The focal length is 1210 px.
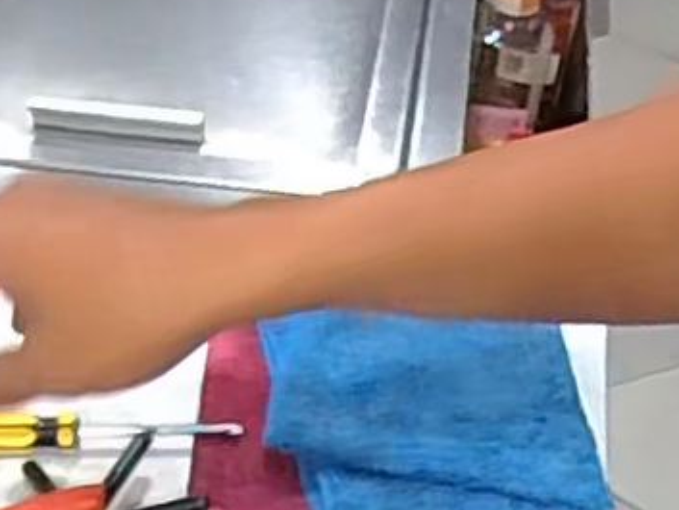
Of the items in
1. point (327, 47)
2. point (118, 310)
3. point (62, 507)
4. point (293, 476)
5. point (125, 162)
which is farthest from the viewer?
point (327, 47)

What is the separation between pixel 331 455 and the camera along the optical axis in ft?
1.68

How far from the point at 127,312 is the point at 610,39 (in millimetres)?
2104

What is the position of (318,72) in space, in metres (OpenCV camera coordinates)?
(-0.014, -0.113, 0.753)

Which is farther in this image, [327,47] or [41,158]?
[327,47]

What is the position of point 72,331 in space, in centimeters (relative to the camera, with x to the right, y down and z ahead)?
(-8.8, 2.5, 39.3)

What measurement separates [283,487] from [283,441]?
0.02 metres

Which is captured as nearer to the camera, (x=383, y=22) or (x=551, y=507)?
(x=551, y=507)

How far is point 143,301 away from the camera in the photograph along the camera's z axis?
0.39 m

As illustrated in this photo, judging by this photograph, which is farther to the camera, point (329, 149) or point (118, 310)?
point (329, 149)

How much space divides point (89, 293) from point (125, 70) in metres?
0.36

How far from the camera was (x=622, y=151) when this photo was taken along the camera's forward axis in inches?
16.50

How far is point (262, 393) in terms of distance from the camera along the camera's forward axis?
1.798 feet

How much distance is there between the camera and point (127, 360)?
1.312 ft

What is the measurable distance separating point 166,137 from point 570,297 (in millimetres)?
326

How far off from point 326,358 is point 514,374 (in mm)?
86

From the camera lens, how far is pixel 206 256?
1.298 feet

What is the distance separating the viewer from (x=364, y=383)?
21.67 inches

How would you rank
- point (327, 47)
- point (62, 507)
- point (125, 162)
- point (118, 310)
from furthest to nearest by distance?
1. point (327, 47)
2. point (125, 162)
3. point (62, 507)
4. point (118, 310)

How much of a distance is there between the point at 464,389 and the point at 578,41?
602 millimetres

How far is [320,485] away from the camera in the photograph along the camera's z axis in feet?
1.66

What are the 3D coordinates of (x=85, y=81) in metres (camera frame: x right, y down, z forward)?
(-0.152, -0.103, 0.715)

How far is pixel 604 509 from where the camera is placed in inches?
20.28
